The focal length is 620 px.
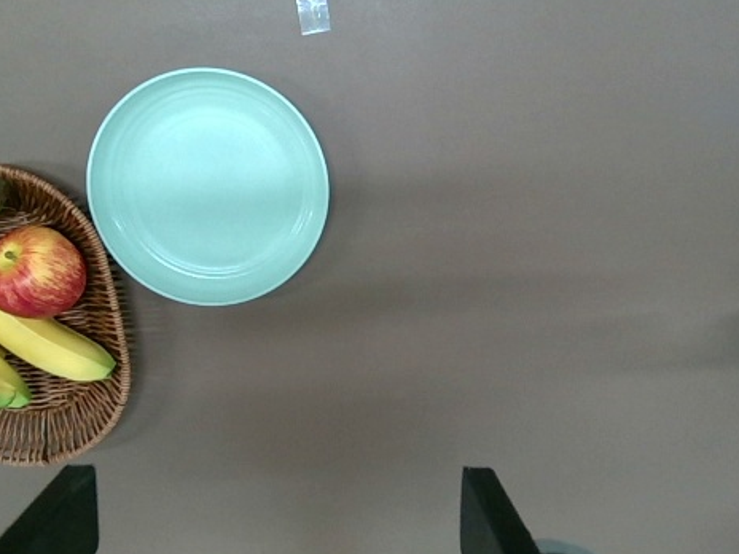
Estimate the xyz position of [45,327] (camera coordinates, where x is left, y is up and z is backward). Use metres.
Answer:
(0.274, -0.043, -0.503)

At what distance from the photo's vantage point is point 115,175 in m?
0.497

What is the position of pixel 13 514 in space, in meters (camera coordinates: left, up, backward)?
(0.362, -0.243, -0.608)

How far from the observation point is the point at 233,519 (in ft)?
2.059

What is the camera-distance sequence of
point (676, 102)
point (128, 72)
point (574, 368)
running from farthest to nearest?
1. point (574, 368)
2. point (676, 102)
3. point (128, 72)

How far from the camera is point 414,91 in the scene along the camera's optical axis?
50.8 centimetres

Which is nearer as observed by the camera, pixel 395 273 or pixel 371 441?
pixel 395 273

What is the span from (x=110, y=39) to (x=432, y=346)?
0.385 metres

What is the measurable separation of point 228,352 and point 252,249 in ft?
0.346

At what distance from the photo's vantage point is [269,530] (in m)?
0.635

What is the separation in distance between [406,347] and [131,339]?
0.255 m

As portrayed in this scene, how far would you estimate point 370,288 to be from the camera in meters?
0.560

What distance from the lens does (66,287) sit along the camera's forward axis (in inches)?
18.99

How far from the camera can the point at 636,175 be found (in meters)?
0.546

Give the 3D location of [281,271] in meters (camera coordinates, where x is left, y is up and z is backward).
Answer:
(0.076, 0.005, -0.526)

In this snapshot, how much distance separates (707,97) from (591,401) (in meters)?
0.291

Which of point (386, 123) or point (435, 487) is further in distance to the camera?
point (435, 487)

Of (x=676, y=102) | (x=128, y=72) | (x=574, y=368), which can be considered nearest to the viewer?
(x=128, y=72)

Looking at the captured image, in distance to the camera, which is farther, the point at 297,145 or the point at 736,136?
the point at 736,136

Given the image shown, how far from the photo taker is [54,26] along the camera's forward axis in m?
0.467

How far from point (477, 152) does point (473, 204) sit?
45 mm

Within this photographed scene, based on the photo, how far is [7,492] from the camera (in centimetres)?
59.9

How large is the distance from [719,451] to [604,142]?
0.339 metres
